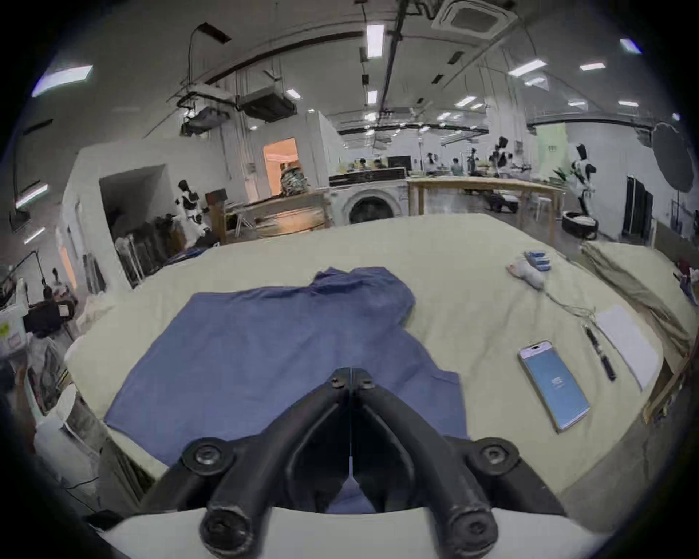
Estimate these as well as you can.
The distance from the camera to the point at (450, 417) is 0.6 feet.
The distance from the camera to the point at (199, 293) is 1.9 feet.
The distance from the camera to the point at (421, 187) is 4.7 feet.
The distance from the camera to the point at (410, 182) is 4.6 feet.
